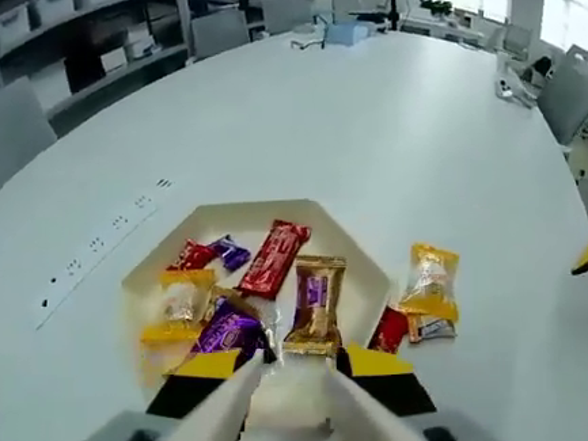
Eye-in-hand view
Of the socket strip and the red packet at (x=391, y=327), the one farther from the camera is the socket strip.
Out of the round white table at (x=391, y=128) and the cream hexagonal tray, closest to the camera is the cream hexagonal tray.
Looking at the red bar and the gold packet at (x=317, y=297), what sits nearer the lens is the gold packet.
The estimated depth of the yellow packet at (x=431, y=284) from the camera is 20.5 centimetres.
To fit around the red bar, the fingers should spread 3.1 centimetres.
